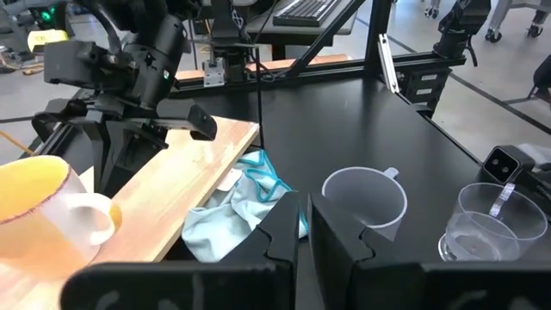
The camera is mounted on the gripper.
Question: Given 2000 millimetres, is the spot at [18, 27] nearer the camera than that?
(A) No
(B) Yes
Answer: A

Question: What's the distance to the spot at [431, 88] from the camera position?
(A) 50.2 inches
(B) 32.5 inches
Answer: B

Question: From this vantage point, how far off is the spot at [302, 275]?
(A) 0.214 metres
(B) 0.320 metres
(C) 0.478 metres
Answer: B

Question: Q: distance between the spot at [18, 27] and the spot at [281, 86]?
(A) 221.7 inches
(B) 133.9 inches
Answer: A

